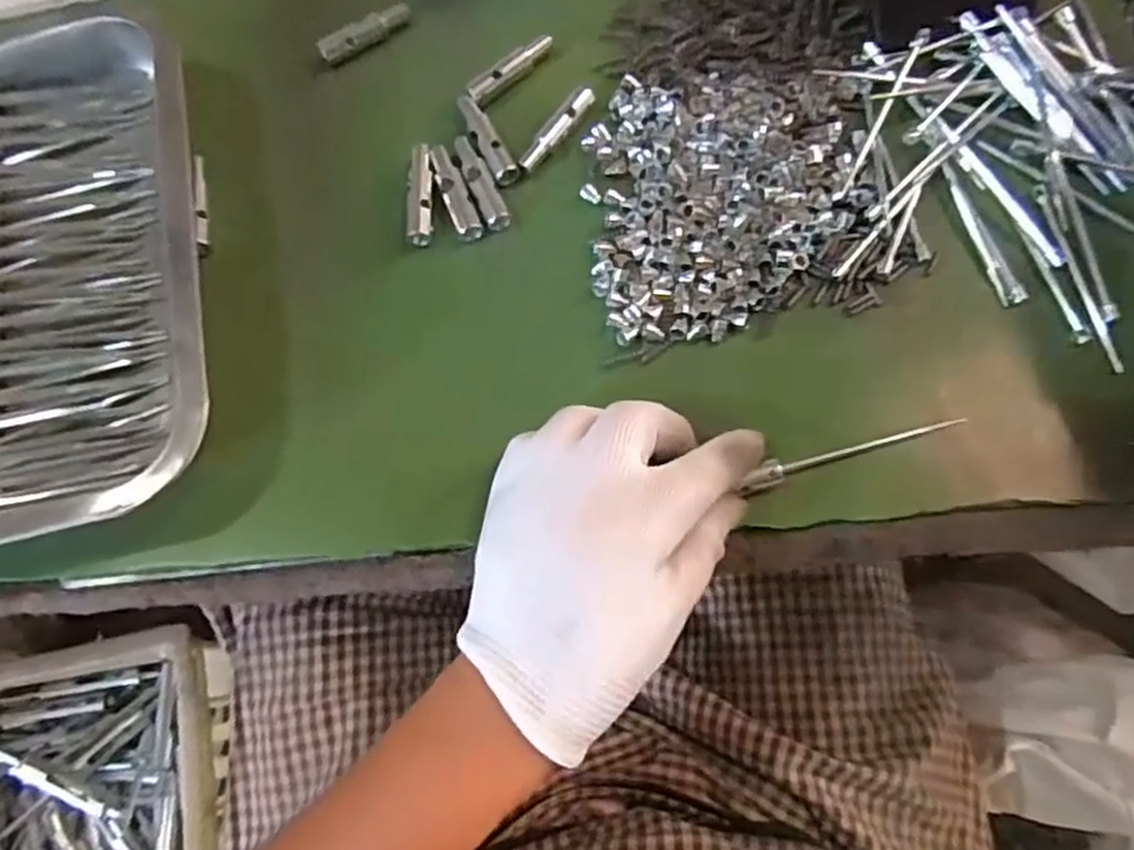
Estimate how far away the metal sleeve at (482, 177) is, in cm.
34.8
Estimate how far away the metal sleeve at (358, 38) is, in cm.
37.9
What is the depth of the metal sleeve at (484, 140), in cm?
35.5
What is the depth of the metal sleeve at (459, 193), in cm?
34.8
